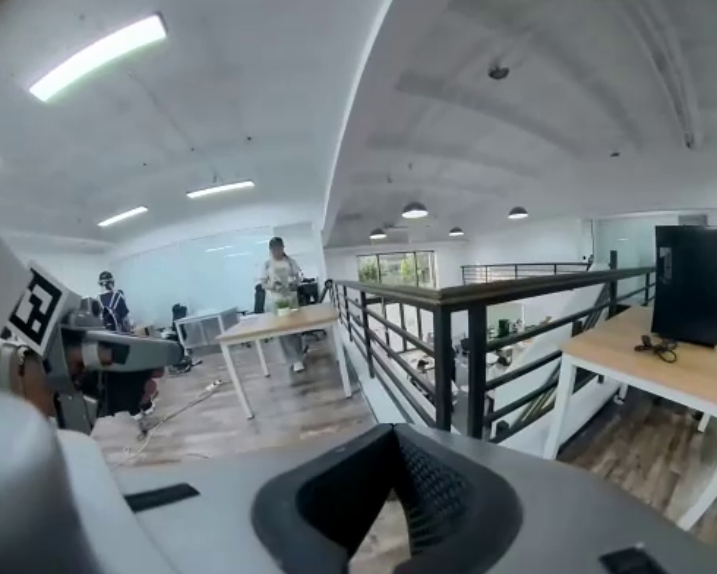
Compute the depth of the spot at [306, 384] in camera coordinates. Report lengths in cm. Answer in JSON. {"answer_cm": 225.4}
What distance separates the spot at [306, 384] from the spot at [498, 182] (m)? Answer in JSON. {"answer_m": 7.020}
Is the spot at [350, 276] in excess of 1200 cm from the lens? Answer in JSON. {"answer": false}
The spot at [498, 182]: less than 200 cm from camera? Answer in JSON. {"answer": false}
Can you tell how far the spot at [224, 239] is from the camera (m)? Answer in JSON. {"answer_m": 4.814}
